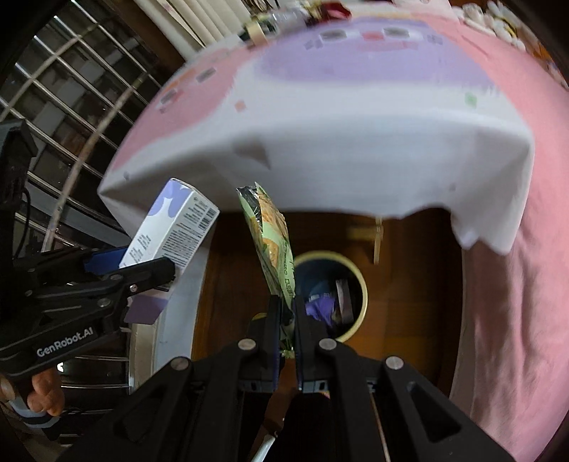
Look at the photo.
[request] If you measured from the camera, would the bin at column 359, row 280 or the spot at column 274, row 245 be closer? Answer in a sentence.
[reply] Of the bin at column 359, row 280 and the spot at column 274, row 245, the camera is closer to the spot at column 274, row 245.
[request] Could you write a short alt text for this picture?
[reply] A black robot gripper reaches down beside a white surface towards a round container on the floor, with another robot arm on the left.
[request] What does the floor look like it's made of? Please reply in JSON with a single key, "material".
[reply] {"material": "wood"}
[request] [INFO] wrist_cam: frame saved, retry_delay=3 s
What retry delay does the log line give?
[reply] 3 s
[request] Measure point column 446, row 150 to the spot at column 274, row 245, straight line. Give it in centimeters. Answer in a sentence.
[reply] distance from point column 446, row 150 to the spot at column 274, row 245 is roughly 16.0 cm
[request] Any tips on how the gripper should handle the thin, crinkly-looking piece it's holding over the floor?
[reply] Hold it gently but firmly near its end, and keep it steady until it is right above where it should be dropped.
